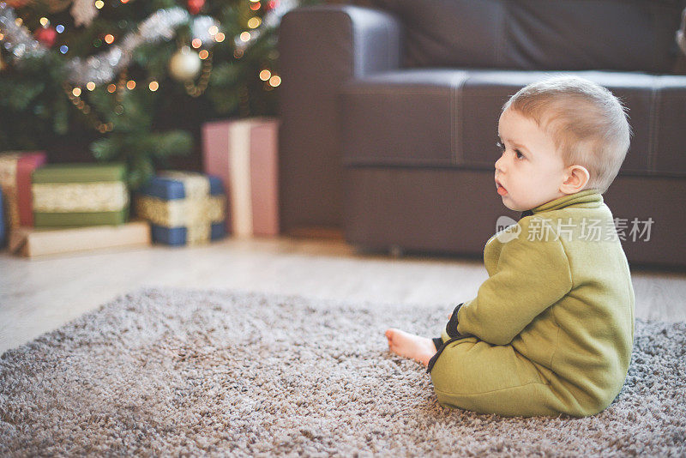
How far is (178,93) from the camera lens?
94.0 inches

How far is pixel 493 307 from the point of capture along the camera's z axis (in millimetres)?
925

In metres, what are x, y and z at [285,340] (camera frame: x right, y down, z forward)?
(-0.11, 0.21, 1.24)

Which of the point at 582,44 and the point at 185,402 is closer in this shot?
the point at 185,402

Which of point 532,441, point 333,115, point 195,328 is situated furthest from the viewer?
point 333,115

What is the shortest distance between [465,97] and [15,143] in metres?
1.51

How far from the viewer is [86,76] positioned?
6.58 feet

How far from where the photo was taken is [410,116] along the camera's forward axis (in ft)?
5.65

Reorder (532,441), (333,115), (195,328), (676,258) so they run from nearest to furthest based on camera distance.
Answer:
(532,441), (195,328), (676,258), (333,115)

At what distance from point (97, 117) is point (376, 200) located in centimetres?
101

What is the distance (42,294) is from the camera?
60.7 inches

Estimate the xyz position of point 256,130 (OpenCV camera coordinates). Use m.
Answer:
(-0.27, -0.31, 2.09)

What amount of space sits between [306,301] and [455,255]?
0.58 metres

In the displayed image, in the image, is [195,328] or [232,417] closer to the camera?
[232,417]

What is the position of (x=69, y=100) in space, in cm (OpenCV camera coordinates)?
(-87, -41, 211)

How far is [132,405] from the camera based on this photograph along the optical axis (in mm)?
994

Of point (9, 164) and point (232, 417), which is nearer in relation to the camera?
point (232, 417)

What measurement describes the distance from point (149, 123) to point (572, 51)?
4.48 feet

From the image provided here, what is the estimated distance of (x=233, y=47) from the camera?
220 cm

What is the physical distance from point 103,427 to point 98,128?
147 centimetres

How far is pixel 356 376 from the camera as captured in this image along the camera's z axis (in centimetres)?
109

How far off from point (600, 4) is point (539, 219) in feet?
4.67

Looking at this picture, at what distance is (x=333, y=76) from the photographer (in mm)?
1900
